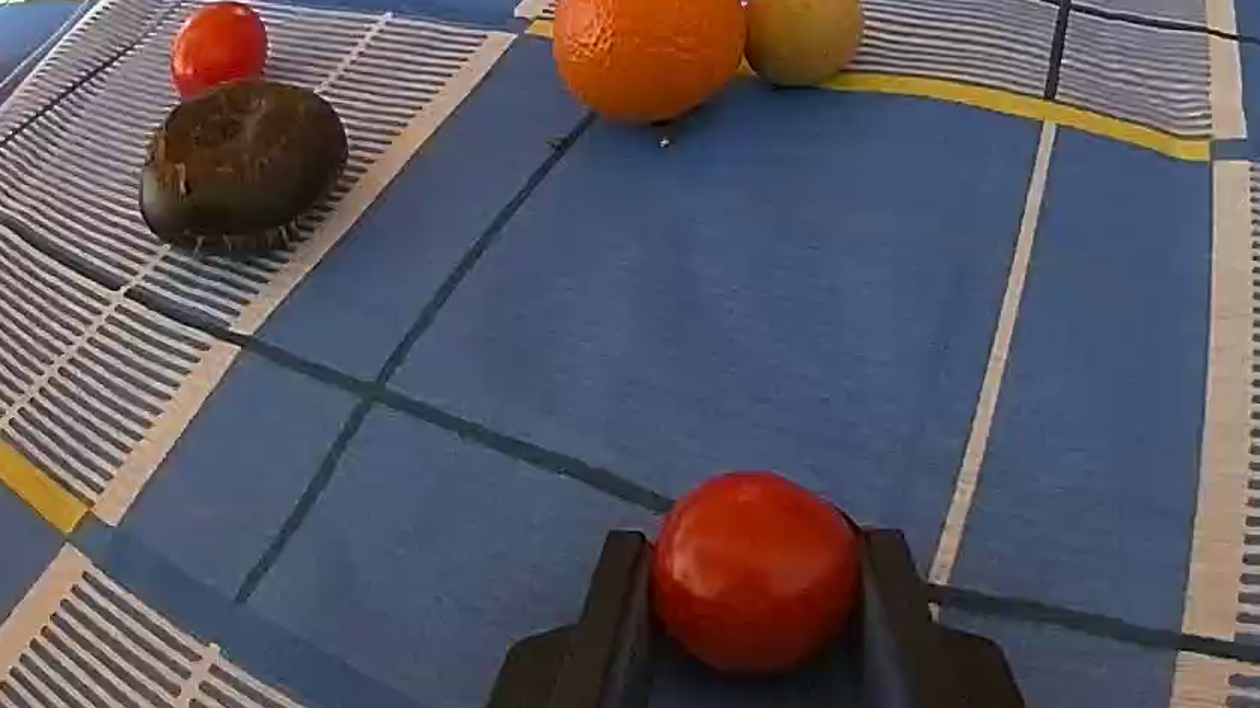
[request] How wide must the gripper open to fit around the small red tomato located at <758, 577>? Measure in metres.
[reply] 0.025
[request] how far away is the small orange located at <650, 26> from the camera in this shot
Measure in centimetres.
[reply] 17.1
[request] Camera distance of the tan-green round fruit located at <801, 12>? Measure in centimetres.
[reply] 18.8
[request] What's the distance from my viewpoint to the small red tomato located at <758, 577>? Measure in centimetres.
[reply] 10.5
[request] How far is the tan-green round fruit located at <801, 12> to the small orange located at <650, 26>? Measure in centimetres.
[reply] 3.5
